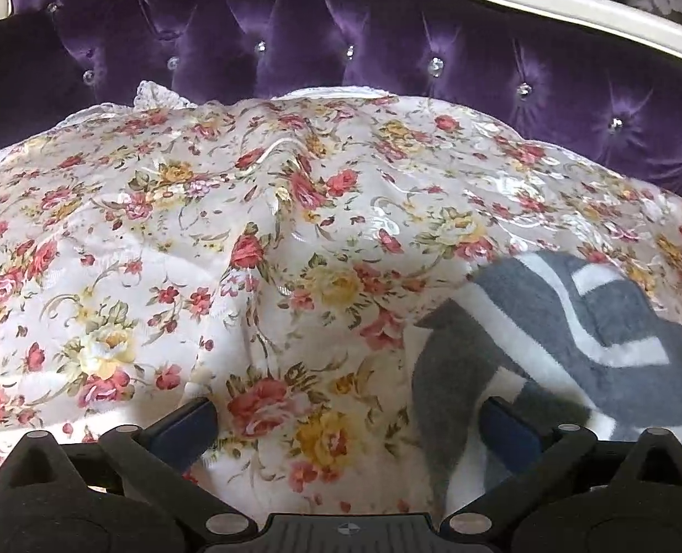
How far would I have to move to get from the purple tufted backrest @ (407,41) to the floral cover @ (131,271) in a straight line? Report lengths in mm. Tell me briefly. About 331mm apart.
Find the distance between the spot at pixel (595,186) and the spot at pixel (434,285). Report lengths in mm. Tell me briefly. That's roughly 217mm.
Please estimate how far the spot at pixel (327,387) lies from the spot at pixel (177,524). Report lengths in mm. Tell me briefly. Somewhere around 91mm.
how far away is the floral cover @ (131,271) from the camera in this shot
Report lengths in mm. Tell me briefly. 187mm or so.
How much farther from the camera is the purple tufted backrest @ (407,41) than the spot at pixel (327,387)? Report lengths in mm. Tell me briefly. Around 210mm, I think.
Depth reading at the spot at pixel (434,285)? Report lengths in mm. Tell me briefly. The depth is 188mm.
Is the gap between the camera and the spot at pixel (595,186) smaller than 200mm? Return a boolean. false
